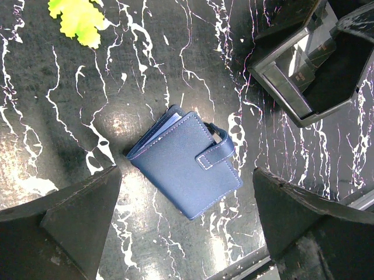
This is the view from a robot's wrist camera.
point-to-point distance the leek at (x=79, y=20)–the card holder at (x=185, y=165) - 16.0 cm
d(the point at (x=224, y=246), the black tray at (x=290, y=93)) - 21.1 cm
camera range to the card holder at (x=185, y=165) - 23.0 cm
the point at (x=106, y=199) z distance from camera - 12.3 cm
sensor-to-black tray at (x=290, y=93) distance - 27.3 cm
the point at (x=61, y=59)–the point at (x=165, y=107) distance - 10.2 cm
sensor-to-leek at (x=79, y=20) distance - 19.2 cm
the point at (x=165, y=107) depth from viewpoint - 24.0 cm
